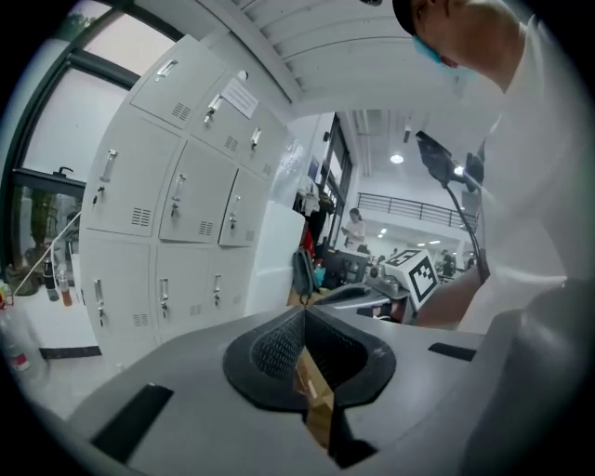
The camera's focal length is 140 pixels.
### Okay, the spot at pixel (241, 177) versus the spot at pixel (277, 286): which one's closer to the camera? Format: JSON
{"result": "spot at pixel (241, 177)"}

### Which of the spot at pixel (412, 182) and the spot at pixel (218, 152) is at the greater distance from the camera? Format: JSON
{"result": "spot at pixel (412, 182)"}

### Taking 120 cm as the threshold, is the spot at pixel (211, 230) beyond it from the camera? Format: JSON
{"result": false}

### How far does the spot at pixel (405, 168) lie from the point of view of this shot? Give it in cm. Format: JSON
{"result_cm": 455.6}

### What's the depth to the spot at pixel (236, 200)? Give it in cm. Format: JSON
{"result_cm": 72.1}

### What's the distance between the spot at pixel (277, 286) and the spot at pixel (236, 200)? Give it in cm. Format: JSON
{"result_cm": 77.9}

